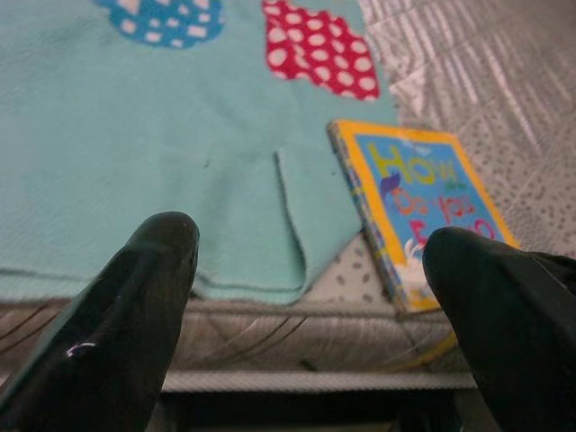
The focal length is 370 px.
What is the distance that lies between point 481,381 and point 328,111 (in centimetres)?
32.2

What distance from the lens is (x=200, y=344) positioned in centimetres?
23.9

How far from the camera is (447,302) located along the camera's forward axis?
9.0 centimetres

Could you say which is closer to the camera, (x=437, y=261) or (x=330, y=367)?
(x=437, y=261)

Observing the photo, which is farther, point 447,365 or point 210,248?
point 447,365

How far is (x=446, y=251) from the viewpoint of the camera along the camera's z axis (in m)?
0.093

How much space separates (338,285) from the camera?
0.274m

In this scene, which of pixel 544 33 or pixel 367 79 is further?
pixel 544 33

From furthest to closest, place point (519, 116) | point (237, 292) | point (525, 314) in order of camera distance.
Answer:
point (519, 116), point (237, 292), point (525, 314)

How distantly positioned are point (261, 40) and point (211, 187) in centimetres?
21.0

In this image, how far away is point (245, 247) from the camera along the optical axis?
0.817ft

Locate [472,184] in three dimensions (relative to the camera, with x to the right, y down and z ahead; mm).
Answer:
(193, -33, 386)

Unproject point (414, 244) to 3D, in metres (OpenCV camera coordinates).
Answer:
(0.104, 0.024, 0.306)

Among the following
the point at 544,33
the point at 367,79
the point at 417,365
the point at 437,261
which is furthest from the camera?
the point at 544,33

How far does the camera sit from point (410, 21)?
1.843 feet

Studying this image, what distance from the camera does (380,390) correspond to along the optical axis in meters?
0.317

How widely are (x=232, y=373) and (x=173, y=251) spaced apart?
8.45 inches

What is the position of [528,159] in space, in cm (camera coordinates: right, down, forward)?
(30.2, -7.1, 45.9)

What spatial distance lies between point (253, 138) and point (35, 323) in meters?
0.199

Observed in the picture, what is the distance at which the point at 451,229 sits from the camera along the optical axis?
99 mm

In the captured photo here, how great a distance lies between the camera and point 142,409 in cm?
6.9

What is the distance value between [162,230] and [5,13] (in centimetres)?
32.5

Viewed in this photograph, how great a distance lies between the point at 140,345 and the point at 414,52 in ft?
1.808
